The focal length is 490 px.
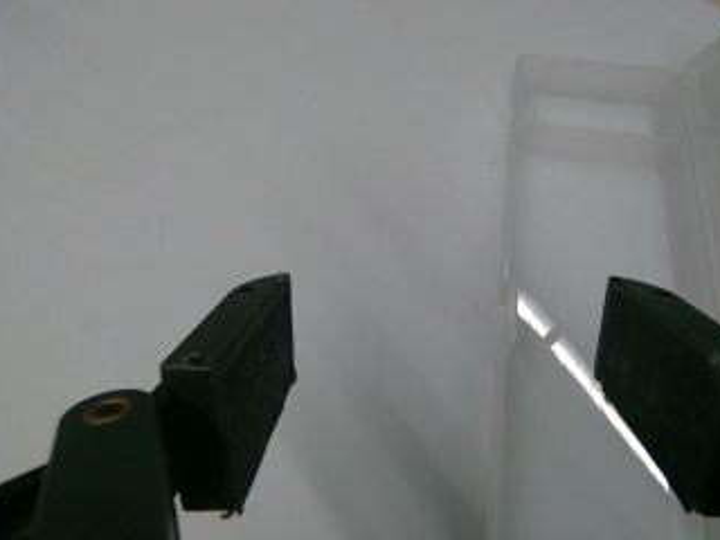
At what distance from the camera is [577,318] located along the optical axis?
0.178m

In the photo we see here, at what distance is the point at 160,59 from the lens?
10.30 inches

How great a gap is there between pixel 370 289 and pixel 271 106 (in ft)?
0.362

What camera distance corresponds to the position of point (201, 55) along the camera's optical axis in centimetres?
26.2

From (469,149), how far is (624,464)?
141 mm

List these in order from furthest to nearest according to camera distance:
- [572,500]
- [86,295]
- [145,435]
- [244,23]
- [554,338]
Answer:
[244,23] > [86,295] > [554,338] > [572,500] > [145,435]

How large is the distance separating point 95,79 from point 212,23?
68 mm

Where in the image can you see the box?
[617, 226]

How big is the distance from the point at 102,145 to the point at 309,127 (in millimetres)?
96

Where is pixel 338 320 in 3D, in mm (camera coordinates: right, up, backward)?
(-8, -19, -185)

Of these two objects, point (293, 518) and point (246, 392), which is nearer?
point (246, 392)

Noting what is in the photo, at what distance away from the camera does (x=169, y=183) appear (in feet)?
0.726

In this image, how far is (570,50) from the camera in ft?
0.815

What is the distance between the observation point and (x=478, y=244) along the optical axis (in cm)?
19.6

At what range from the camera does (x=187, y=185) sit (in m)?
0.220

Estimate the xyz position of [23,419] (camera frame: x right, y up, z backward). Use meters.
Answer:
(-0.115, -0.051, -0.176)

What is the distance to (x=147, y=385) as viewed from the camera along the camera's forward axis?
17.8cm

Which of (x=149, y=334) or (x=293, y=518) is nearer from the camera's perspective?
(x=293, y=518)
